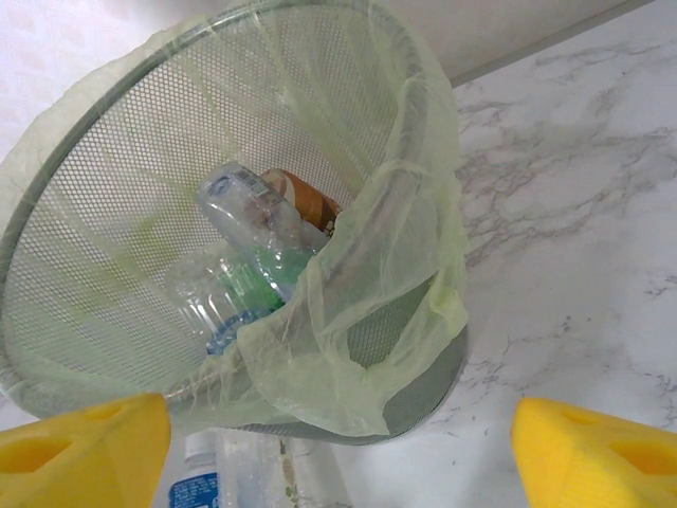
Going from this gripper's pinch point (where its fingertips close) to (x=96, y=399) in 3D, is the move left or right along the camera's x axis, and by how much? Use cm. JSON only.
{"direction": "left", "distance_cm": 10.2}

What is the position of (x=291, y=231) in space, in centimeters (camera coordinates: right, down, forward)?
(-3.3, -1.9, 29.7)

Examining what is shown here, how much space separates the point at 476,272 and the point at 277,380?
1.088 feet

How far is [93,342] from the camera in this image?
25.9cm

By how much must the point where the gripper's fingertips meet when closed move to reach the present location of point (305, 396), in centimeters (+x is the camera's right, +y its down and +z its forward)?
(-1.1, 0.8, 3.8)

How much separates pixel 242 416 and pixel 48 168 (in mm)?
242

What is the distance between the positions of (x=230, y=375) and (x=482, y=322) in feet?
1.03

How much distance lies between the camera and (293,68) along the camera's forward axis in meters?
0.29

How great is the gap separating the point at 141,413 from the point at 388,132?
24.5 cm

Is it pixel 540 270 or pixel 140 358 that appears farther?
pixel 540 270

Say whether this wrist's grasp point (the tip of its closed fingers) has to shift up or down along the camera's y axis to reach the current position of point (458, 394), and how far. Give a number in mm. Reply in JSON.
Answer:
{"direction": "down", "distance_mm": 87}

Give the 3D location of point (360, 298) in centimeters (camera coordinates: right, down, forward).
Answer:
(0.7, 1.4, 13.9)

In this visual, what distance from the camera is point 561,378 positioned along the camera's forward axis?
34.6 centimetres

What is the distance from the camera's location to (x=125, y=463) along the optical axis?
0.08 m

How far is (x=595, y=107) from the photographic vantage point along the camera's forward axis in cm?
45.6

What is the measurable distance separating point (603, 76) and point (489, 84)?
0.13 meters

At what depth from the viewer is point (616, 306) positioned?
1.164 ft

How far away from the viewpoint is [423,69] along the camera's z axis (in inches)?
6.81

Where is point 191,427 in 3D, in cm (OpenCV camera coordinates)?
(-5.1, 5.9, 14.4)

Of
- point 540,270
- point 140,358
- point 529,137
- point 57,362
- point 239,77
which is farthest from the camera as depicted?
point 529,137

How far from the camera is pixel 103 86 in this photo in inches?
11.47

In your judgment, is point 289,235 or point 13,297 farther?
point 289,235

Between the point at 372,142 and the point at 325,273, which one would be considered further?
the point at 372,142

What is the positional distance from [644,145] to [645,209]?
0.08 m

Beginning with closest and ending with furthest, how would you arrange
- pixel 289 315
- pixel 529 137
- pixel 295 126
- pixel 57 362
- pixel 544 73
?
pixel 289 315, pixel 57 362, pixel 295 126, pixel 529 137, pixel 544 73

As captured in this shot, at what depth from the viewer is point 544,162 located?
449 mm

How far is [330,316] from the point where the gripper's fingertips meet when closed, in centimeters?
4.3
